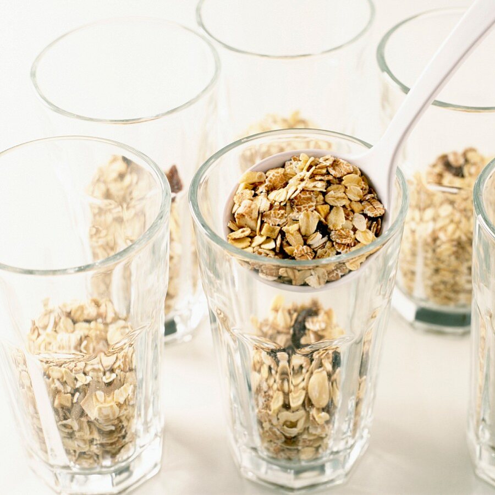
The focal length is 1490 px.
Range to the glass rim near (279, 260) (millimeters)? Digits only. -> 566
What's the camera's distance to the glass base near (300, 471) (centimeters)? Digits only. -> 64.6
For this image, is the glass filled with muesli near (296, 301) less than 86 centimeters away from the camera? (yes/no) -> Yes
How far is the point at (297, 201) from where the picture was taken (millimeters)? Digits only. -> 601
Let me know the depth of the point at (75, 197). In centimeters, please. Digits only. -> 66.7
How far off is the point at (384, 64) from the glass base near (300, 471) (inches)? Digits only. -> 7.5
